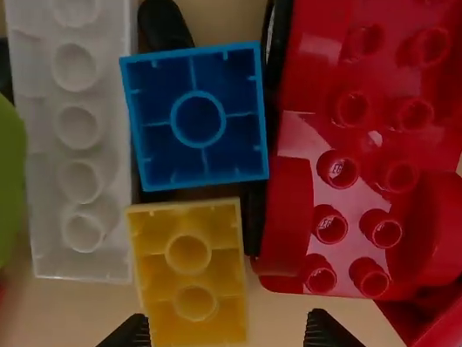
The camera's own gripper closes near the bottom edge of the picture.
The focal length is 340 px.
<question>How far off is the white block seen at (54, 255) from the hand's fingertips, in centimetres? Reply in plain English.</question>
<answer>The Euclidean distance from the gripper fingertips to the white block seen at (54, 255) is 6.2 cm.</answer>
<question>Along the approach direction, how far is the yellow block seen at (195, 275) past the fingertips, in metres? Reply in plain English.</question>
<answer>Along where the gripper points, the separation between its tips and the yellow block seen at (195, 275) is 0.010 m.</answer>
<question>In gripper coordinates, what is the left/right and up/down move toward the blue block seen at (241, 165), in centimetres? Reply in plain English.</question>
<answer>The in-plane displacement from the gripper axis to the blue block seen at (241, 165) amounts to 0.3 cm to the right and 4.3 cm up.</answer>
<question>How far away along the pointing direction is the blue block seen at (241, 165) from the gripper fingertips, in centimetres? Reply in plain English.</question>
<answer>The remaining forward travel before the fingers are even with the blue block seen at (241, 165) is 1.5 cm.</answer>
